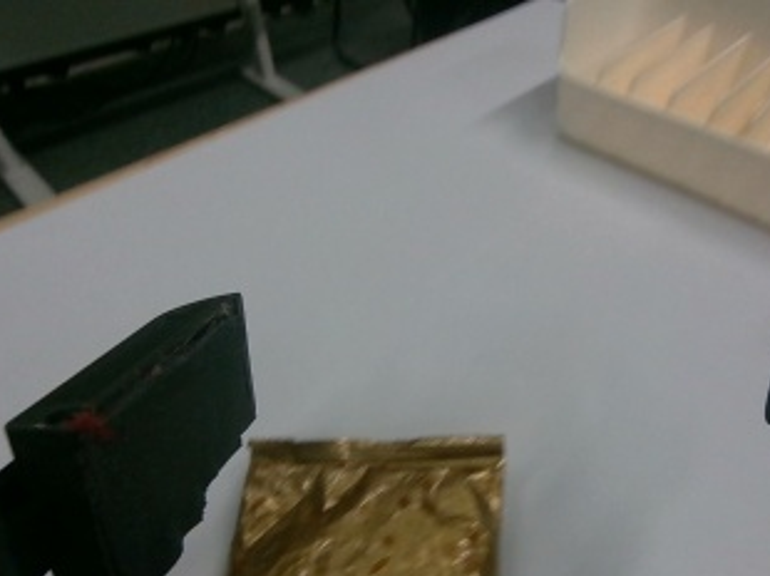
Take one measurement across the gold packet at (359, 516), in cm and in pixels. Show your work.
True size ≈ 9.0 cm
Edges: (239, 516), (500, 516)
Size in the image = 500 − 239 = 261 px
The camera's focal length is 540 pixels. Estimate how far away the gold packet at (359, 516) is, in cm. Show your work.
Depth = focal length × true size / size in the image = 540 × 9.0 / 261 = 18.6 cm
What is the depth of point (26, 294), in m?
0.28
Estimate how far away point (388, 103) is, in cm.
43.1
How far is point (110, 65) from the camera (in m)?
1.80
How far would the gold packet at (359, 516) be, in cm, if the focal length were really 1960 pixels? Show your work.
Depth = focal length × true size / size in the image = 1960 × 9.0 / 261 = 67.6 cm
